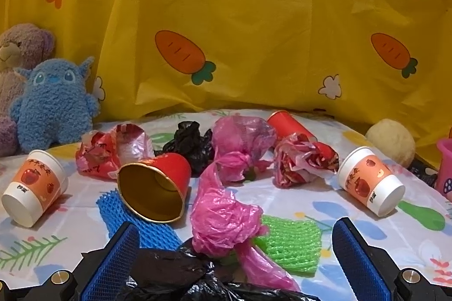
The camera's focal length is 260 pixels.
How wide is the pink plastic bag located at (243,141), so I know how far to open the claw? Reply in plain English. Side to side, the width of the pink plastic bag located at (243,141) is about 9 centimeters.
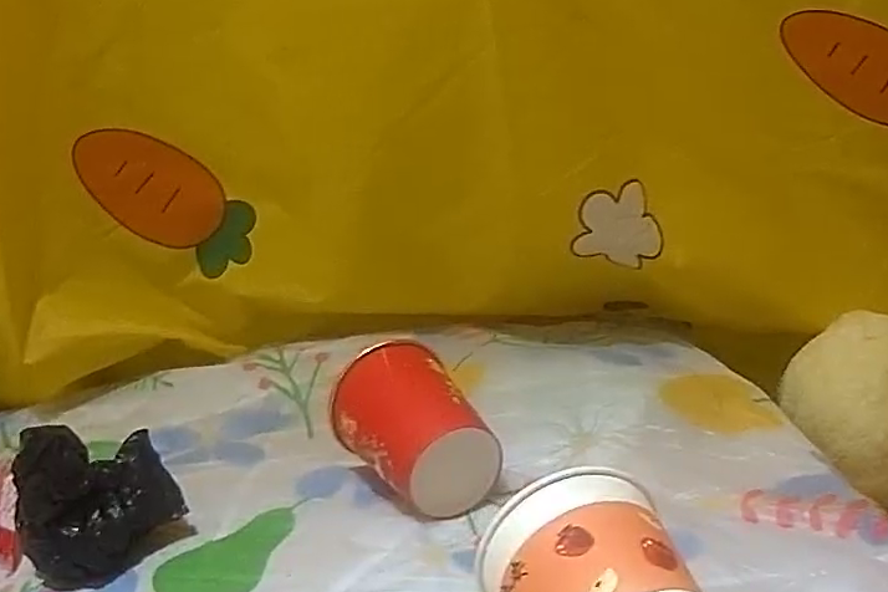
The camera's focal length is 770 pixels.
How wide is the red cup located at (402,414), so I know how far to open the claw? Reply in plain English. Side to side, the width of the red cup located at (402,414) is about 6 centimeters.
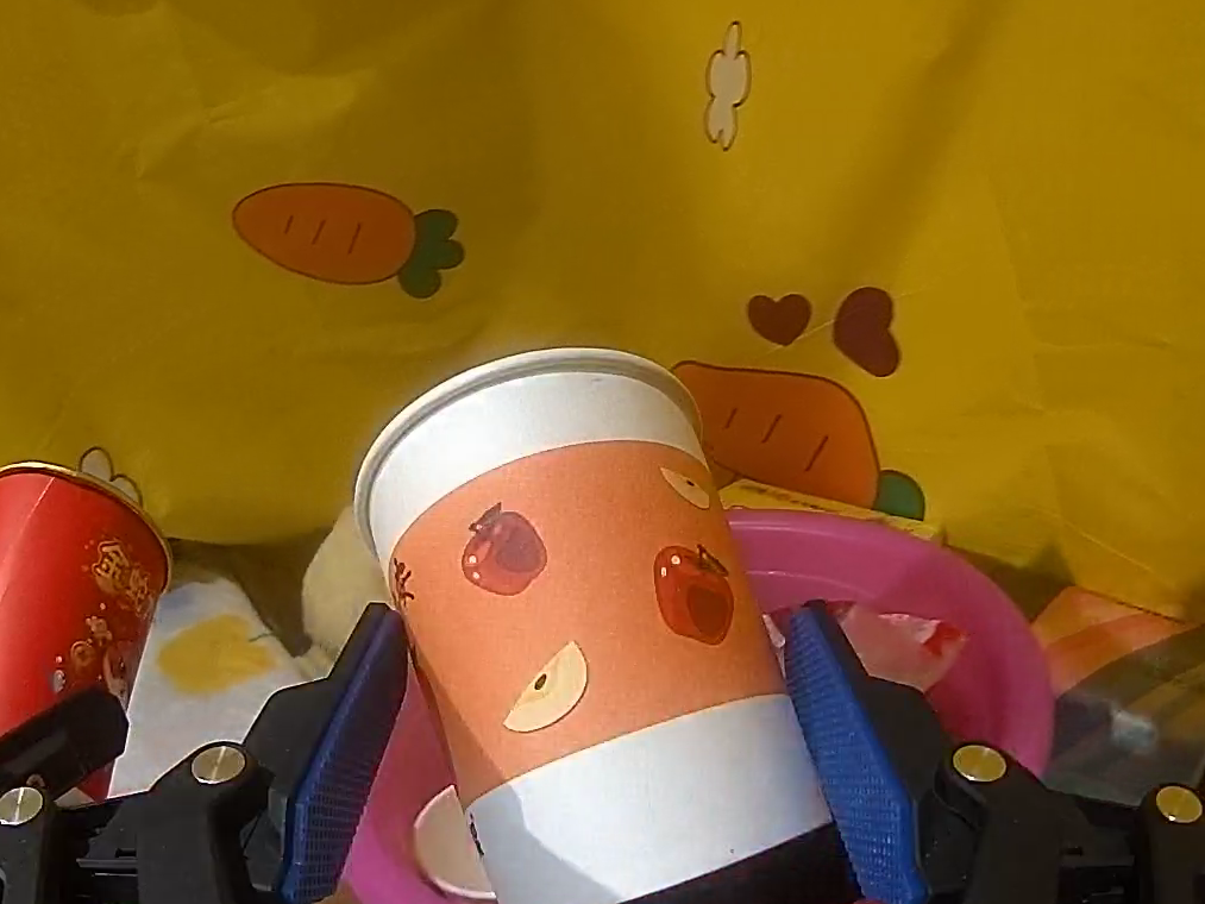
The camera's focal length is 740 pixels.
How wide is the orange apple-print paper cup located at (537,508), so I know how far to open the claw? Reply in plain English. Side to side, the width of the orange apple-print paper cup located at (537,508) is about 5 centimeters.
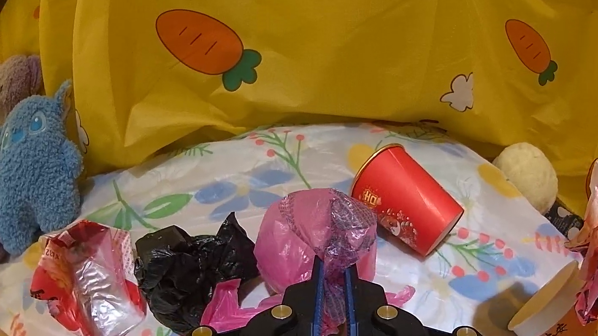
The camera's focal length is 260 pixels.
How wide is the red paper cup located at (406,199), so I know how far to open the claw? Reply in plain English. Side to side, the width of the red paper cup located at (406,199) is about 6 centimeters.
